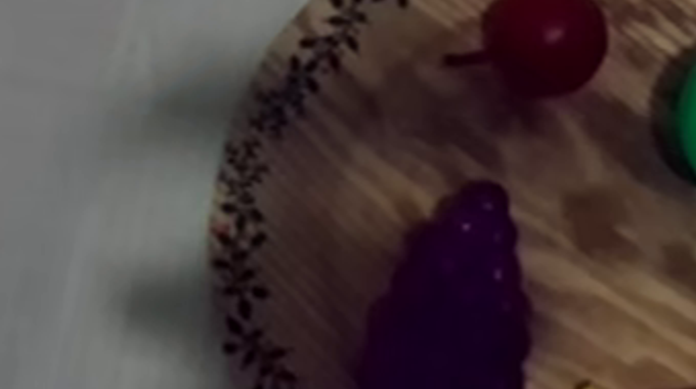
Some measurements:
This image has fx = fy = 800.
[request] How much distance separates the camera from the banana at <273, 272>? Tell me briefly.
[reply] I don't see a banana.
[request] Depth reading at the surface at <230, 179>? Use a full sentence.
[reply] The estimated depth of the surface at <230, 179> from the camera is 33.5 cm.
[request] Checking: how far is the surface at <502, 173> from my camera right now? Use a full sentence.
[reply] The image puts the surface at <502, 173> at a depth of 32.2 cm.
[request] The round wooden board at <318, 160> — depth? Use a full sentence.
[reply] Measured from the camera, the round wooden board at <318, 160> is 33.2 cm away.
